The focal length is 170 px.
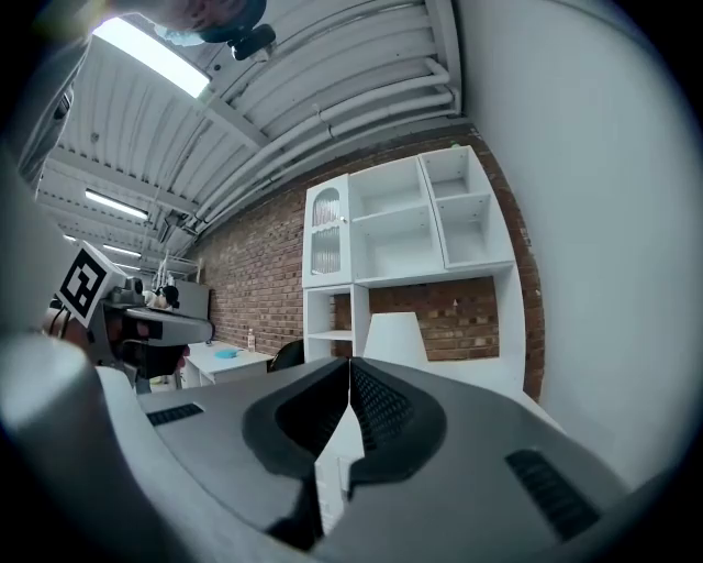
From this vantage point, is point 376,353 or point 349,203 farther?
point 349,203

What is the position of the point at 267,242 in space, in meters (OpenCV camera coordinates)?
(-0.869, -0.373, 1.566)

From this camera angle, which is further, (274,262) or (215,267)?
(215,267)

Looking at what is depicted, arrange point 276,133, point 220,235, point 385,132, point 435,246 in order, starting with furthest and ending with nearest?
point 220,235, point 276,133, point 385,132, point 435,246

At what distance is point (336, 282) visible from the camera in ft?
2.552

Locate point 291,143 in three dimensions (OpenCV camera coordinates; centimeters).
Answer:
(-57.2, -127.3, 125.2)

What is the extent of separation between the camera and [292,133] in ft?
3.462

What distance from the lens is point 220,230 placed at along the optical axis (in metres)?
2.243

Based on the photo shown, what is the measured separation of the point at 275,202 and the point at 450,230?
68.11 inches

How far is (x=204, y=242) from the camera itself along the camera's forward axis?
252.9 centimetres

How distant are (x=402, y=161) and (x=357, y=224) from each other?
1.416 feet

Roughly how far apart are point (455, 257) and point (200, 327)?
0.986 m

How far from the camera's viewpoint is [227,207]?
1870mm

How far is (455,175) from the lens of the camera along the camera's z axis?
80.7 centimetres

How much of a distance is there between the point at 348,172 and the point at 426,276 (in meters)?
1.156

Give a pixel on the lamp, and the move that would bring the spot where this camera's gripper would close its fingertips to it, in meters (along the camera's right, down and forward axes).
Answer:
(395,338), offset (0.137, 0.124, 0.367)

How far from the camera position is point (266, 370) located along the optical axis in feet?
3.841

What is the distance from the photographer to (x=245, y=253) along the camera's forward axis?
172.3cm
